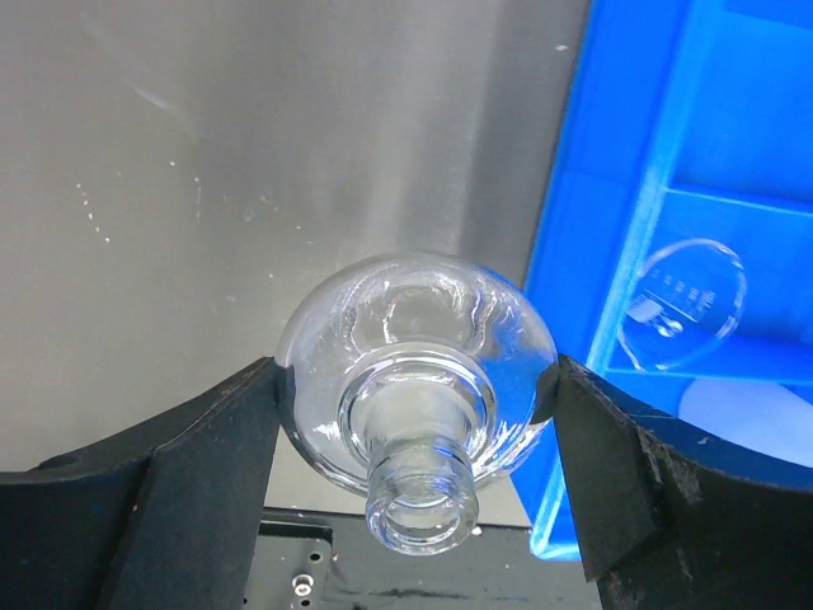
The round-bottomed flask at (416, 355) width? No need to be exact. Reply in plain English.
The round-bottomed flask at (416, 355) is roughly 0.07 metres across.
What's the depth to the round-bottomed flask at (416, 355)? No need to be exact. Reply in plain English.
The depth of the round-bottomed flask at (416, 355) is 0.12 metres.
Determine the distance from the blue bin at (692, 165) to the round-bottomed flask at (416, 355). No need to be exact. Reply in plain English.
Measured point to point, the blue bin at (692, 165) and the round-bottomed flask at (416, 355) are 0.22 metres apart.
